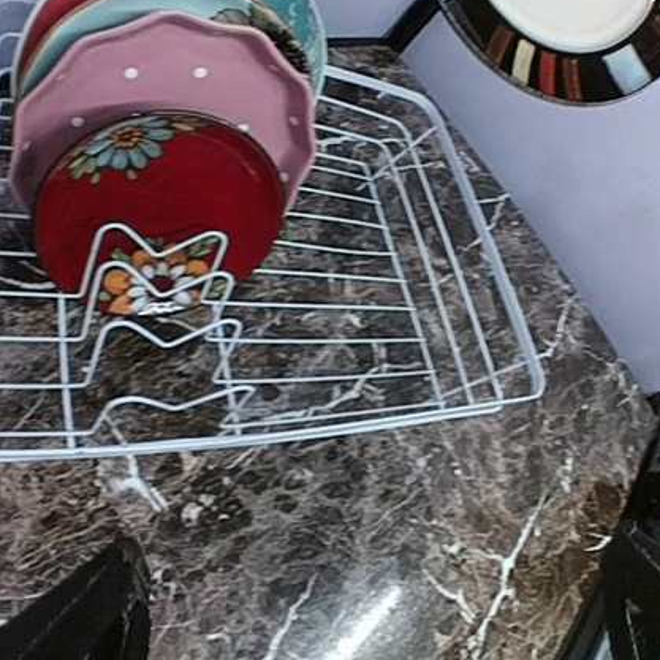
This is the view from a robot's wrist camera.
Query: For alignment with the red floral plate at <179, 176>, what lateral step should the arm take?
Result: 11.1 centimetres to the left
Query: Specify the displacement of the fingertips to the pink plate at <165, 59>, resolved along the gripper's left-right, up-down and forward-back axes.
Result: 11.6 centimetres to the left, 9.0 centimetres up, 23.8 centimetres forward
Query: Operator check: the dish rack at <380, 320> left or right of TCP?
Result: right
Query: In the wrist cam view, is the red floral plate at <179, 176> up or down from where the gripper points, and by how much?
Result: 2.2 centimetres up
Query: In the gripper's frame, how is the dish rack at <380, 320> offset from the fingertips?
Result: 1.0 centimetres to the right, 14.6 centimetres down, 37.7 centimetres forward
